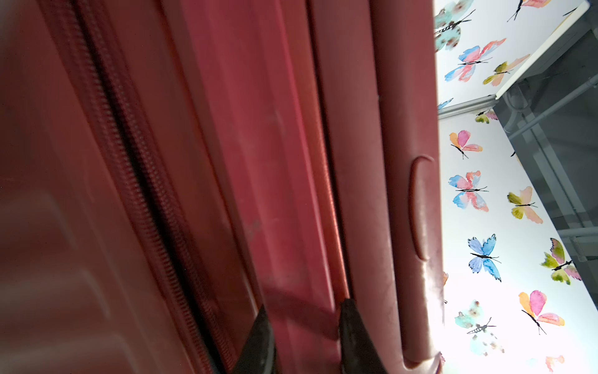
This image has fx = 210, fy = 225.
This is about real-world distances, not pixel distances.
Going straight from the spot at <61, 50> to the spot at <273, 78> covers 2.5 inches.
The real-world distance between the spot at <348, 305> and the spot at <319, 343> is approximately 0.7 inches.
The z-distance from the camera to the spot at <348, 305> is 3.3 inches.
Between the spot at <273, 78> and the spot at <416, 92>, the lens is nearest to the spot at <273, 78>.
